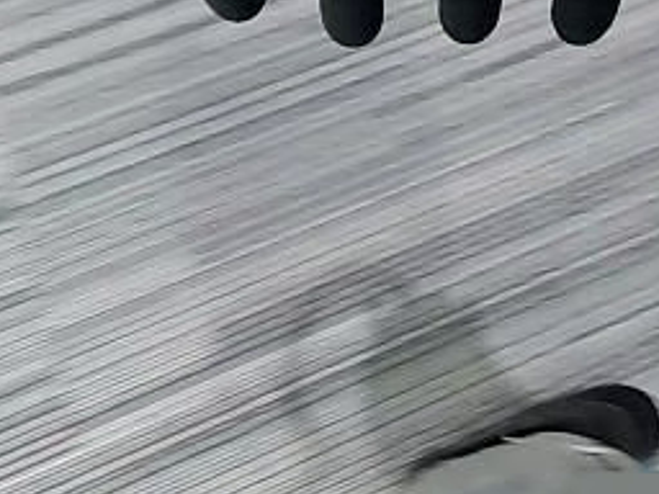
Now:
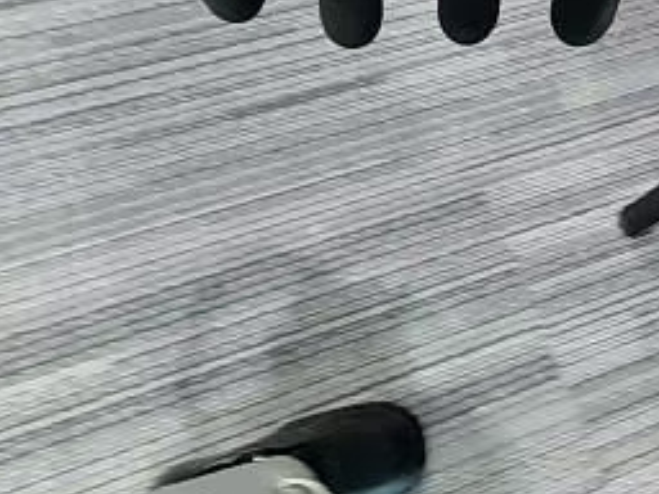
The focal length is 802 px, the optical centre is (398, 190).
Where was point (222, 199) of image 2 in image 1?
[472, 156]
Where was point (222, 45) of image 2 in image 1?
hidden
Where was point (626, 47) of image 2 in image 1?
out of view
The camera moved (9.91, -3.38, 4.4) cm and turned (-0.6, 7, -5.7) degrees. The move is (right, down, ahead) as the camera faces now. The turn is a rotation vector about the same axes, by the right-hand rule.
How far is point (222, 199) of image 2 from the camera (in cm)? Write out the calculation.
Same point in image 1: (472, 156)
Lens distortion: small
Without the rotation = (472, 156) rotated by (0.6, -7, 5.7) degrees = (377, 150)
Shift in x = 377 − 222 = 155 px
Pixels from centre = 377 − 398 = -21 px
Depth = (focal length × move right − pixels from centre × move ahead) ÷ shift = (802 × 9.91 − (-21) × 4.4) ÷ 155 = (7947.82 − (-92.4)) ÷ 155 = 8040.22 ÷ 155 = 51.9 cm
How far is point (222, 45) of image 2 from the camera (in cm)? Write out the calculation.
Same point in image 1: hidden, so can't triangulate
Depth by eye ≈ 54.7 cm
